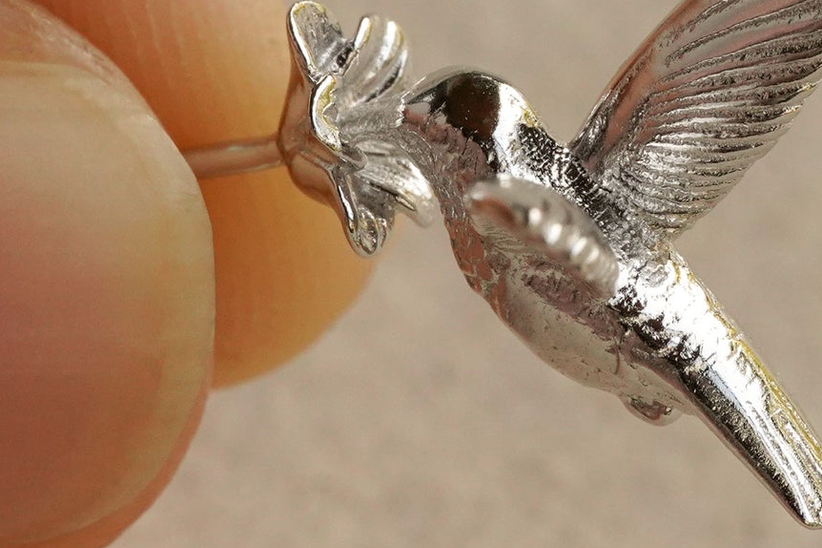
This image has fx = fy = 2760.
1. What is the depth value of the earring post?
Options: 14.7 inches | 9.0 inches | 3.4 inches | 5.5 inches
3.4 inches
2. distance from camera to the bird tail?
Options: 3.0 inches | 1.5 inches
3.0 inches
